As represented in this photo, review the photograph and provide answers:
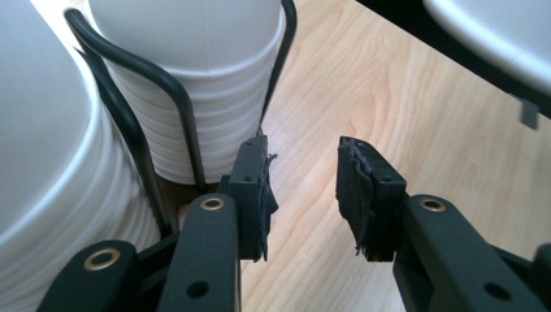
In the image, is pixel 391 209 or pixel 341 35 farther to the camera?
pixel 341 35

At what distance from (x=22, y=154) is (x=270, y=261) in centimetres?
17.1

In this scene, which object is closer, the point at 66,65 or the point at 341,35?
the point at 66,65

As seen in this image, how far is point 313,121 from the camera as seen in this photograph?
277 millimetres

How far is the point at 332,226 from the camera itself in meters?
0.23

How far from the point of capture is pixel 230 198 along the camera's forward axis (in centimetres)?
7.3

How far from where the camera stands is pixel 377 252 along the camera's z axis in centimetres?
8.3

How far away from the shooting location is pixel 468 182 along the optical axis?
0.28m

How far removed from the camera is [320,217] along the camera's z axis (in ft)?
0.75

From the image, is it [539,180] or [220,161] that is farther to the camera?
[539,180]

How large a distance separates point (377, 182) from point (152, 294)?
60 millimetres

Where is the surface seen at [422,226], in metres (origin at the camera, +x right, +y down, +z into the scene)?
(0.033, 0.016, 0.063)

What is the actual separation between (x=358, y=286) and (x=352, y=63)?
24.4cm

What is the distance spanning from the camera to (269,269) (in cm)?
20.2

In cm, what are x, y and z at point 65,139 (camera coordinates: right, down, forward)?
(-5.4, -0.4, 7.2)

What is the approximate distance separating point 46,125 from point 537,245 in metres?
0.37

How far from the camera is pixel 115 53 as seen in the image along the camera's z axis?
0.11 meters

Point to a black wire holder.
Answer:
(134, 63)
